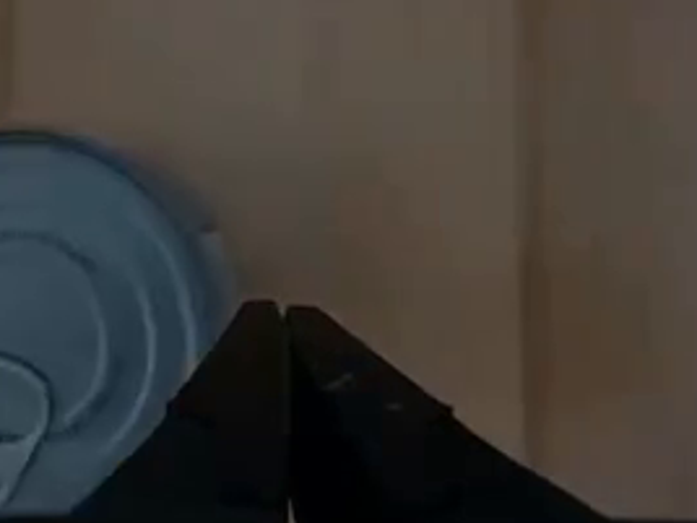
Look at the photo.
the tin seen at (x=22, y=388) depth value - 0.160 metres
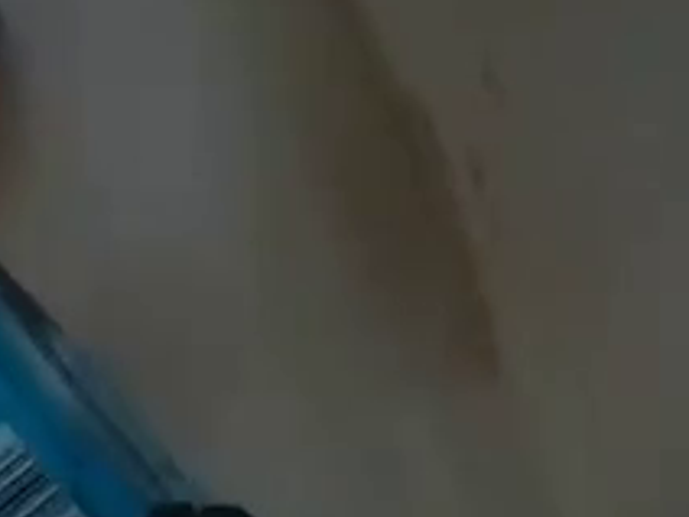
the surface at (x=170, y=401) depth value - 0.236 metres
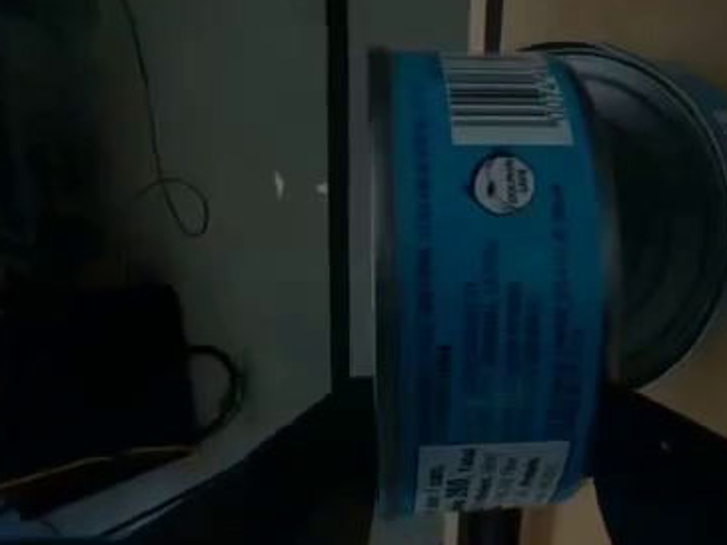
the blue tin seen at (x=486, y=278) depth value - 0.091 metres
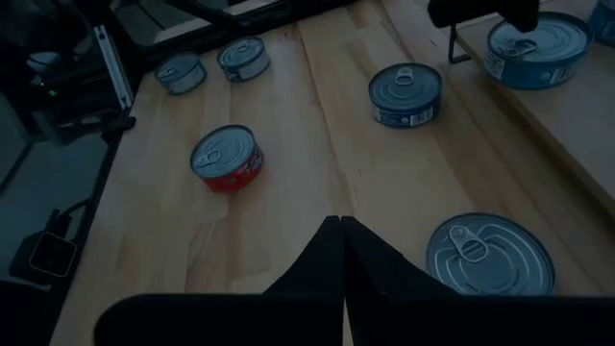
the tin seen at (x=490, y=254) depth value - 0.234 metres
